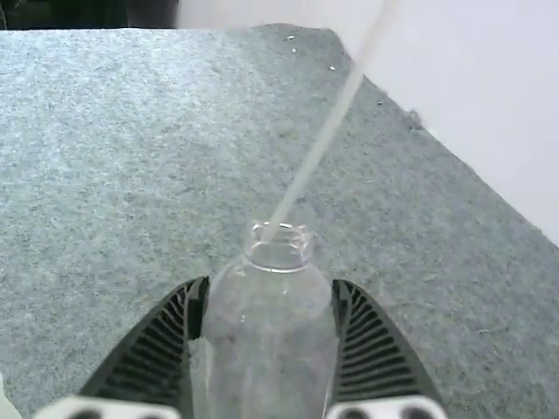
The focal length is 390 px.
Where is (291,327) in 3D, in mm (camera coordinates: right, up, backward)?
(1, -37, -123)

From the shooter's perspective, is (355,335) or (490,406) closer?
(355,335)

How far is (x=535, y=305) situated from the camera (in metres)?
0.34

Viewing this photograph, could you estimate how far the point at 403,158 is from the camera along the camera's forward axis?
43.3cm

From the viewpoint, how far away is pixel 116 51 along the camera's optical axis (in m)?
0.43

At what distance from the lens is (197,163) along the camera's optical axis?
13.98 inches

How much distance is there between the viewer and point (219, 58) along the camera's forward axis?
46.7 cm

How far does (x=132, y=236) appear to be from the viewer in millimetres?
295

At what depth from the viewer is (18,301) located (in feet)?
0.82

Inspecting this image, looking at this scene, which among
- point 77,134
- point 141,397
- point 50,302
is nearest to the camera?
point 141,397

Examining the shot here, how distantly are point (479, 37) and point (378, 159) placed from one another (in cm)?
17.1

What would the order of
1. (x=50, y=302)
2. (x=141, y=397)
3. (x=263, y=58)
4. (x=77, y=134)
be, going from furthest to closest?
1. (x=263, y=58)
2. (x=77, y=134)
3. (x=50, y=302)
4. (x=141, y=397)

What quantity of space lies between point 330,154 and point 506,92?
0.20m

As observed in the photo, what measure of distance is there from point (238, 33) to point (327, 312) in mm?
476

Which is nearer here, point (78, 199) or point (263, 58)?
point (78, 199)

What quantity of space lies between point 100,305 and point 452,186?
35.0cm

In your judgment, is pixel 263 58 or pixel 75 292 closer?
pixel 75 292

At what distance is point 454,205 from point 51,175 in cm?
36.8

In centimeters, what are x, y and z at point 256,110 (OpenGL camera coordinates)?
(-3.3, 10.7, -42.2)

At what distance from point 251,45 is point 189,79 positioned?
115mm

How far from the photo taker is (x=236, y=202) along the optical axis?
1.103 ft

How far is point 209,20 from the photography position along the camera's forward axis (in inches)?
32.73

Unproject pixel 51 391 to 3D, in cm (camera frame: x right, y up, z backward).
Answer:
(-13.3, -10.3, -22.2)
